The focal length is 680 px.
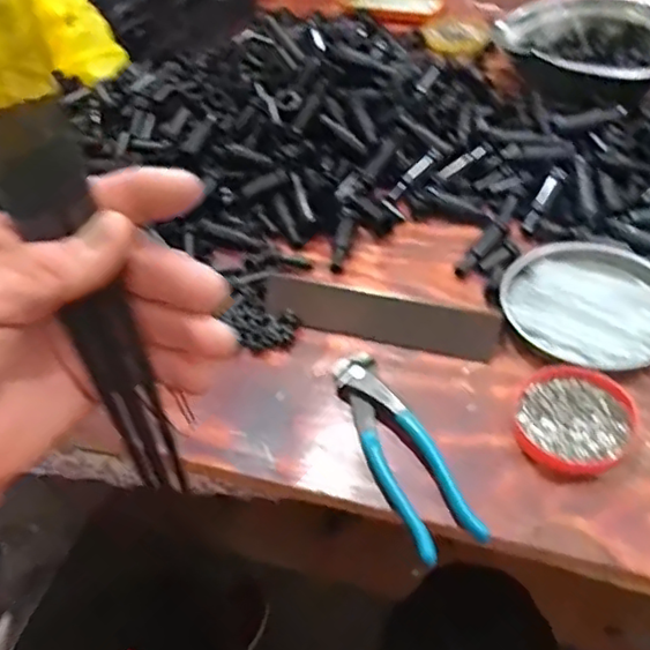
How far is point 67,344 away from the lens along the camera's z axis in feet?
0.851

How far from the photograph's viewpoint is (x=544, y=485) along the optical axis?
1.471 ft

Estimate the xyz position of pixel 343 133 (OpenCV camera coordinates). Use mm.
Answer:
(19, -197, 706)

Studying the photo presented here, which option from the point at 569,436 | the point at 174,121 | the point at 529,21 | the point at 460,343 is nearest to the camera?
the point at 569,436

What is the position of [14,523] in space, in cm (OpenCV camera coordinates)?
(-51.9, 33.2, 113.9)

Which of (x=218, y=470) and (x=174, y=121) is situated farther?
(x=174, y=121)

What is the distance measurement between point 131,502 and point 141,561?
0.351 feet

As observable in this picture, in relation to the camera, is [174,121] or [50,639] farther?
[50,639]

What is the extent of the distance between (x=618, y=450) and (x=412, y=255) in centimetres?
25.1

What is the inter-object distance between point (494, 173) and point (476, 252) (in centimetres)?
11.1

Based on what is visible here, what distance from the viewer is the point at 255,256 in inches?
24.69

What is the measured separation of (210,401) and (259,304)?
0.093 meters

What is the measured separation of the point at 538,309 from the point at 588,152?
0.202 metres

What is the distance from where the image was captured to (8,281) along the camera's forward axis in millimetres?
217

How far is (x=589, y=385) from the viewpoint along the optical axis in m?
0.490

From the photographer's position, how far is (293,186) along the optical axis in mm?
652

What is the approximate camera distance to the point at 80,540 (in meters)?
1.240

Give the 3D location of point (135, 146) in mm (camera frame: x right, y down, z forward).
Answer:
(-190, -180, 691)

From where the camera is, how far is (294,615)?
1.132 m

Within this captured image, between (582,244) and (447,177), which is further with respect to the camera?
(447,177)

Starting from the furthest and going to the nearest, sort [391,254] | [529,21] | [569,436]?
[529,21] → [391,254] → [569,436]

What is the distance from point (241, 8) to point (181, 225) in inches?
23.74

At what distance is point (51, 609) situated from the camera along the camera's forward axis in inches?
47.74
